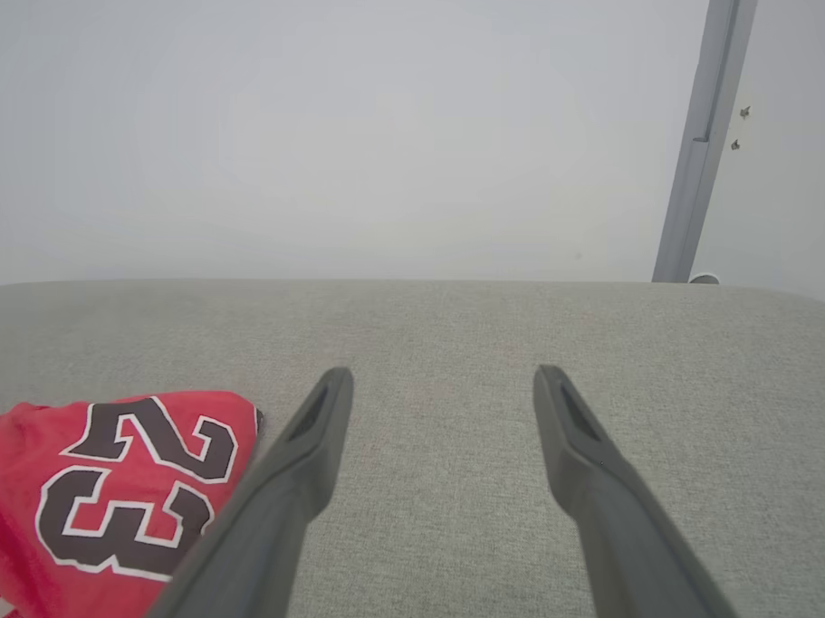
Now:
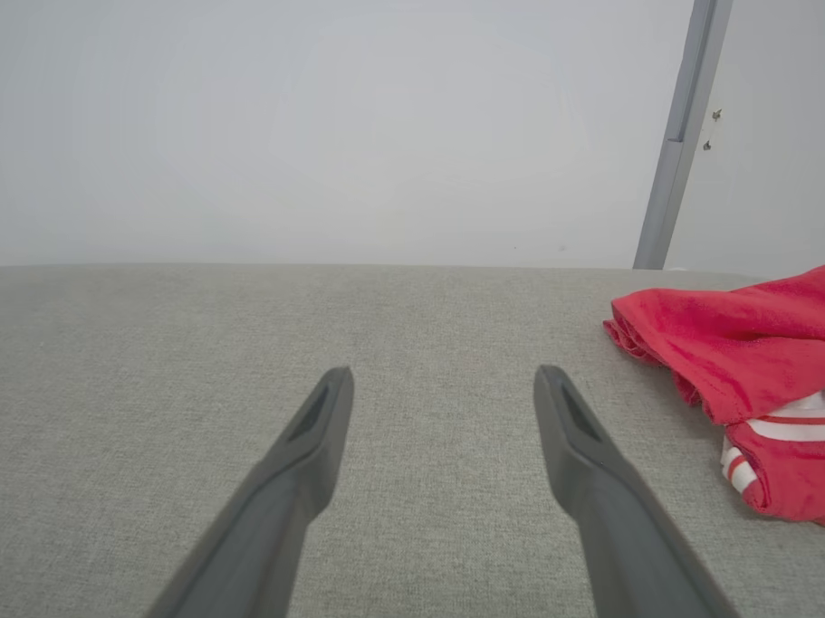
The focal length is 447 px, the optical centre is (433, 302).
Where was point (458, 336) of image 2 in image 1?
[441, 362]
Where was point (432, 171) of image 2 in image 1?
[442, 182]
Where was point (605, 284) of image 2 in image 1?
[603, 302]
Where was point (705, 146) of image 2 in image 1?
[733, 145]
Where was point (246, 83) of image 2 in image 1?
[260, 105]
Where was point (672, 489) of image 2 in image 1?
hidden
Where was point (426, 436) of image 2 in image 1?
[390, 469]
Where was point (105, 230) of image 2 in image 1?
[142, 244]
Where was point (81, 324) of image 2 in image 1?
[106, 345]
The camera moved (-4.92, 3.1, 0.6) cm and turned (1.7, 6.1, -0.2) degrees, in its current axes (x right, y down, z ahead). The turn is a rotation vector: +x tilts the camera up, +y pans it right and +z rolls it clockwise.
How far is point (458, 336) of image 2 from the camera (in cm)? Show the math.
In image 1: (441, 362)
Lens distortion: small
With the camera's turn undone = (441, 362) rotated by (-1.7, -6.1, 0.2) degrees = (393, 376)
Shift in x = 393 − 458 = -65 px
Pixels from centre = 393 − 433 = -40 px
Depth = (focal length × move right − pixels from centre × move ahead) ÷ shift = (447 × (-4.92) − (-40) × 0.6) ÷ (-65) = (-2199.24 − (-24)) ÷ (-65) = -2175.24 ÷ (-65) = 33.5 cm
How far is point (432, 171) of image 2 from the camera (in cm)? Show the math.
In image 1: (442, 182)
Lens distortion: small
With the camera's turn undone = (442, 182) rotated by (-1.7, -6.1, 0.2) degrees = (395, 196)
Shift in x = 395 − 432 = -37 px
Pixels from centre = 395 − 433 = -38 px
Depth = (focal length × move right − pixels from centre × move ahead) ÷ shift = (447 × (-4.92) − (-38) × 0.6) ÷ (-37) = (-2199.24 − (-22.8)) ÷ (-37) = -2176.44 ÷ (-37) = 58.8 cm
